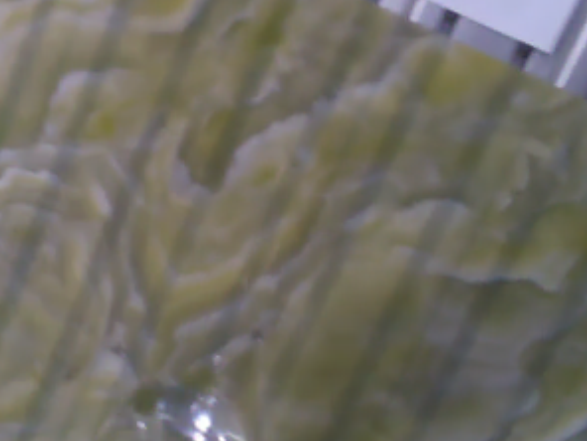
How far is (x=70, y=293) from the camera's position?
1.641 feet

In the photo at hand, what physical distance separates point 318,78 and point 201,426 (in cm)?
20.5

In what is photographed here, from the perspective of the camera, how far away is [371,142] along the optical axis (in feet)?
1.55

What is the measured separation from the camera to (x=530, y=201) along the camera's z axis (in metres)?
0.47

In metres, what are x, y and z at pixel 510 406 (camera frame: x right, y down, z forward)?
(0.116, 0.099, 0.492)

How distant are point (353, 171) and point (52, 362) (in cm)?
20.5

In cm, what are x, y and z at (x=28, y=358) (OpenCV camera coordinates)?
(-15.3, 8.0, 50.9)

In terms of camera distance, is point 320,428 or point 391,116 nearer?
point 391,116

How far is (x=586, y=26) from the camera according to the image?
1.493 ft

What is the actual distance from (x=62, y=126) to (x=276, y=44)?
0.12m

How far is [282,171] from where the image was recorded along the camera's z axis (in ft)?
1.57

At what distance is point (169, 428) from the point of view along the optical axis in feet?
1.67

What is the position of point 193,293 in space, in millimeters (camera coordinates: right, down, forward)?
(-56, 40, 495)

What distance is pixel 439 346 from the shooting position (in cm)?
49.0

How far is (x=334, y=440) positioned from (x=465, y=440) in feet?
0.23

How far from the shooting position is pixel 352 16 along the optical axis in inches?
18.19

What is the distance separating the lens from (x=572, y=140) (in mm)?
465

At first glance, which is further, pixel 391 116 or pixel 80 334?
pixel 80 334

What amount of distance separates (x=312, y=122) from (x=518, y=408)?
0.19m

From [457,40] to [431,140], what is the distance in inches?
2.01
